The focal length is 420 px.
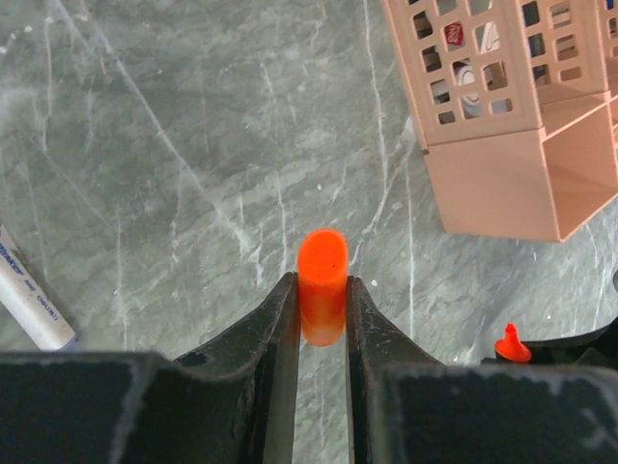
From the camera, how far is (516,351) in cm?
29.8

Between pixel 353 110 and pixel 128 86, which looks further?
pixel 353 110

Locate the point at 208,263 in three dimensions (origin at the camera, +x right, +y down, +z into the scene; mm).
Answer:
(-52, 16, 221)

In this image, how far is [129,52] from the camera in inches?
7.79

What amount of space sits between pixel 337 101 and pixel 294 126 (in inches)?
1.35

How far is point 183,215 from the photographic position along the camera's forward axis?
21.4 cm

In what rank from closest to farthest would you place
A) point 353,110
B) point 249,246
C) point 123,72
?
1. point 123,72
2. point 249,246
3. point 353,110

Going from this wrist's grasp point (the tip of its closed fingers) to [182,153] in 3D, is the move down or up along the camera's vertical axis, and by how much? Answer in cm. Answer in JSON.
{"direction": "up", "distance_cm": 5.7}

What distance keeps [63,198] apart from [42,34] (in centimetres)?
6.8

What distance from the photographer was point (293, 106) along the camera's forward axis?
0.24 meters

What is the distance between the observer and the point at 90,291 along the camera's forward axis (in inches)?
7.71

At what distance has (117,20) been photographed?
194mm

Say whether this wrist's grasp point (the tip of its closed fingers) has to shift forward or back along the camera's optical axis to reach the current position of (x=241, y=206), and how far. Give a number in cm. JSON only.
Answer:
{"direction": "forward", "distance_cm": 7.9}

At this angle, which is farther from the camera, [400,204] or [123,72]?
[400,204]

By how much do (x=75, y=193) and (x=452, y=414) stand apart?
19.8cm

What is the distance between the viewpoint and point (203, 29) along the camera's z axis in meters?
0.21

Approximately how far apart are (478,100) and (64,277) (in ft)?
0.77

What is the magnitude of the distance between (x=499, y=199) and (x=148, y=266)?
0.20 m

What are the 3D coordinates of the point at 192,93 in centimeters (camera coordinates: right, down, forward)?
(-5.7, -6.9, 21.2)

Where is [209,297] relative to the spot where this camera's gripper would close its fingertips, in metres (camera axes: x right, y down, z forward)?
(-0.058, 0.016, 0.074)

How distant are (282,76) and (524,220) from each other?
0.546 ft

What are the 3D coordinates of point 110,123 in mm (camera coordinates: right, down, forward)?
(-89, -49, 196)

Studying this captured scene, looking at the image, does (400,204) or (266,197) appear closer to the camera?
(266,197)

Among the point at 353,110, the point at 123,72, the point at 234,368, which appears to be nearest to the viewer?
the point at 234,368

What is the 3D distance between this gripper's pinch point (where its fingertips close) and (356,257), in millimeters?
121

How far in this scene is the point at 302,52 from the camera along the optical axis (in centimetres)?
24.0

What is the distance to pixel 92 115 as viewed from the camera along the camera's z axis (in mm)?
192
